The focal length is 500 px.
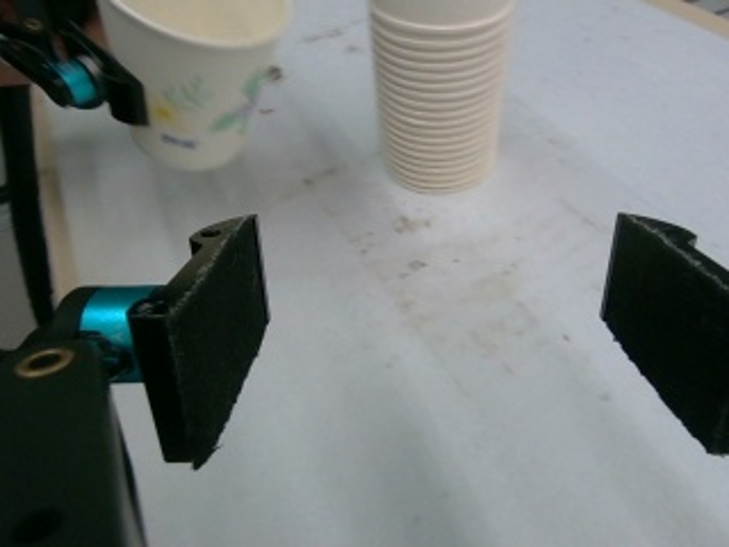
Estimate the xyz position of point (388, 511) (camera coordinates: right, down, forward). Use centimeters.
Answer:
(0.9, 9.1, 18.8)

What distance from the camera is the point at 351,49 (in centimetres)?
42.4

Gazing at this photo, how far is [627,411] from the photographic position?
0.658 ft

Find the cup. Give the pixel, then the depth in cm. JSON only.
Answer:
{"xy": [197, 78], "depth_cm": 20.2}

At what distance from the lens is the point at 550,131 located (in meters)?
0.33

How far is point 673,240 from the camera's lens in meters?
0.09

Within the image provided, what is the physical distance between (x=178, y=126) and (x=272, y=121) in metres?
0.15

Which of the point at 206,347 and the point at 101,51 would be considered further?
the point at 101,51

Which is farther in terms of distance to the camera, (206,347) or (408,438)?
(408,438)

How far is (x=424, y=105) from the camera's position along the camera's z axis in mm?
255

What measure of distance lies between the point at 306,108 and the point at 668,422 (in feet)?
1.00

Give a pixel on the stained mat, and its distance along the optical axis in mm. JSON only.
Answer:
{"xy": [461, 343], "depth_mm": 230}

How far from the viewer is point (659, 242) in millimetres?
88

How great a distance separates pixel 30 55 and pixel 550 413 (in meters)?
0.25

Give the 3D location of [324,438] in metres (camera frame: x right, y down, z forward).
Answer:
(-0.016, 0.069, 0.209)

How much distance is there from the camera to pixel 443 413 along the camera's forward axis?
20.9 cm

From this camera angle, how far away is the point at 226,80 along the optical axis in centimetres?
20.8

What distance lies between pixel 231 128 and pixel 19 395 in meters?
0.19

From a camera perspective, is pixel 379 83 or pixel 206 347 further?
pixel 379 83
